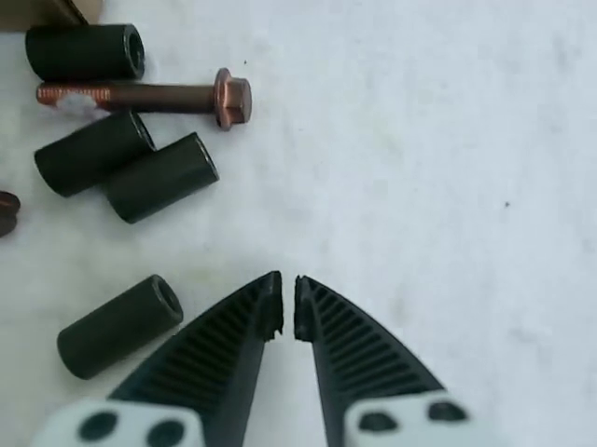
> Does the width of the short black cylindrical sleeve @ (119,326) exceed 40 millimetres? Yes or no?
No.
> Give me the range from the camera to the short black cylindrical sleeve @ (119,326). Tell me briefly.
Approximately 131 millimetres.
